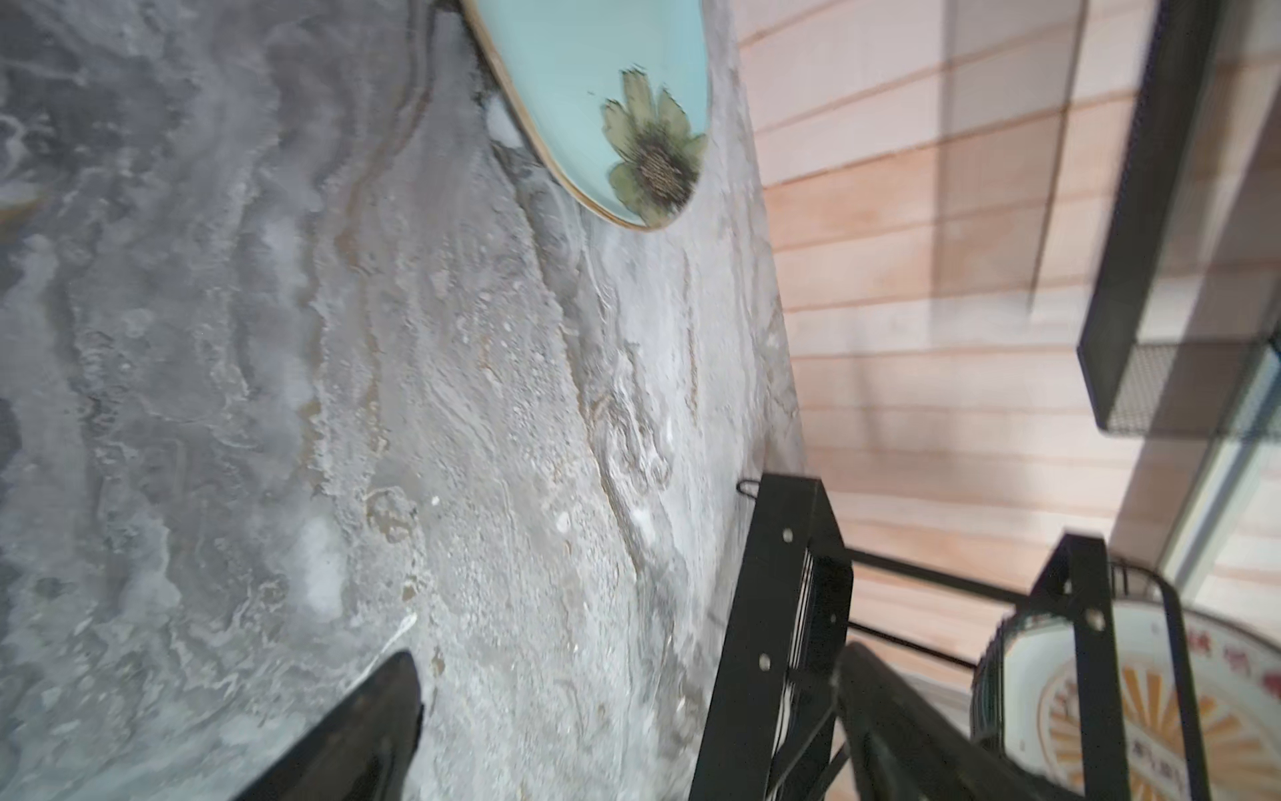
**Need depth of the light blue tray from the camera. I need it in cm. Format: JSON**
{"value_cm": 24.4}

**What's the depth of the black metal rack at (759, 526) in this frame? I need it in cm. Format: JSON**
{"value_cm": 39.7}

